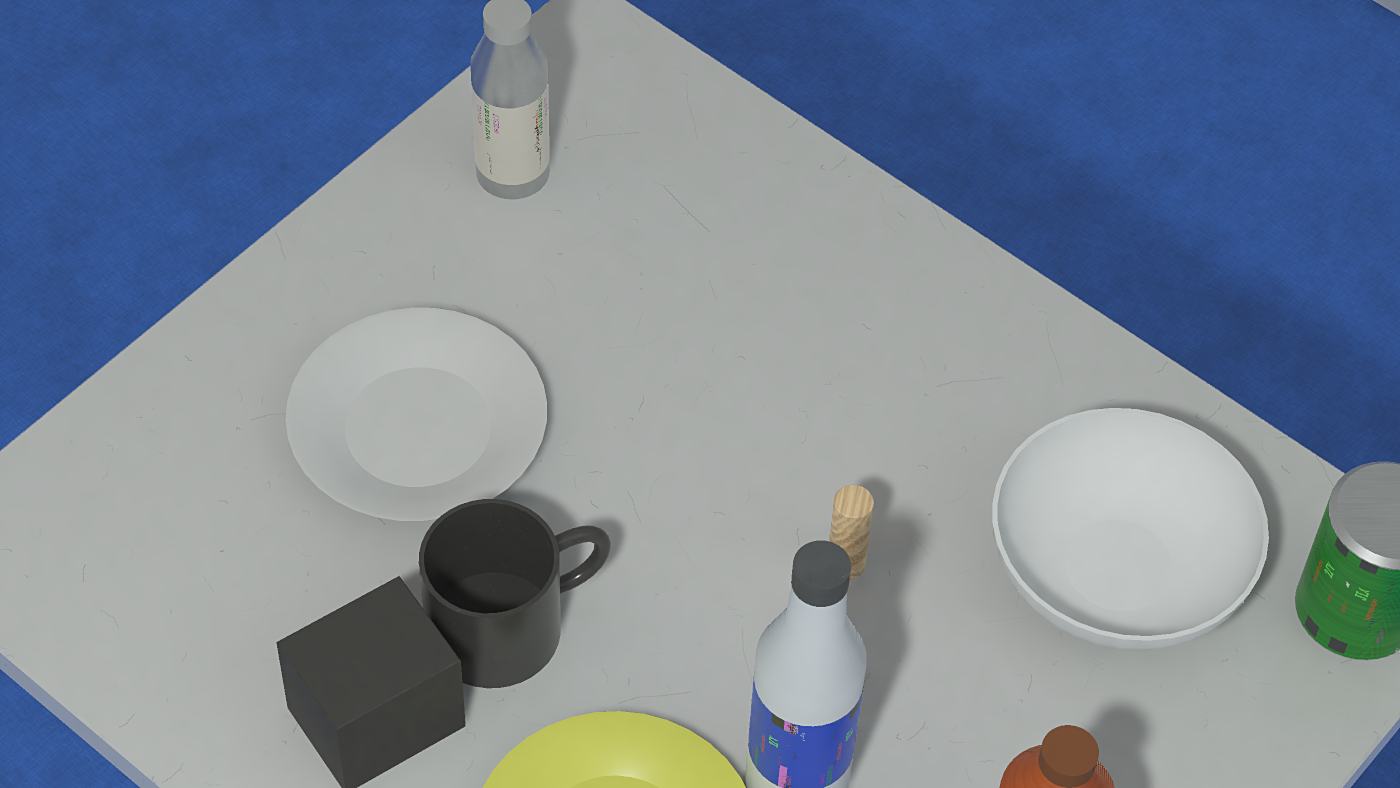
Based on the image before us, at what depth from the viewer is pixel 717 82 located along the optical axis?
2028 millimetres

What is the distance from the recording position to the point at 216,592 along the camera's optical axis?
178.3 centimetres

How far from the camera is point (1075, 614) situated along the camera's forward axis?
5.851 ft

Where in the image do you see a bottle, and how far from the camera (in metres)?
(808, 680), 1.582 metres

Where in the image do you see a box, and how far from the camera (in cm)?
(372, 683), 166.2 cm

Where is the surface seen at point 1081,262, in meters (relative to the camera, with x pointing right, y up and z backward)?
(0.376, 0.130, -2.940)

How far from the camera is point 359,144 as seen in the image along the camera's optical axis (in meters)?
3.000

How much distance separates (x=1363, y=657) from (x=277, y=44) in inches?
64.14

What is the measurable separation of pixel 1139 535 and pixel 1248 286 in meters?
1.156

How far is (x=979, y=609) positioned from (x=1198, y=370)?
3.709ft

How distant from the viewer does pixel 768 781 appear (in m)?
1.677

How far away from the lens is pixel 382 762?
1.705m

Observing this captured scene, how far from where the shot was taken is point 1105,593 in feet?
5.891

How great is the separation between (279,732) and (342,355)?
0.856ft

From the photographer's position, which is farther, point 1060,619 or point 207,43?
point 207,43

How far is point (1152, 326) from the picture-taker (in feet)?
9.502

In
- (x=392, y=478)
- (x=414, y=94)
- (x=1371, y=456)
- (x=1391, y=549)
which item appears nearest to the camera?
(x=1391, y=549)

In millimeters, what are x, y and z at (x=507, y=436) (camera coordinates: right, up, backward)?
(-119, -26, -1842)

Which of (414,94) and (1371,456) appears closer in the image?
(1371,456)
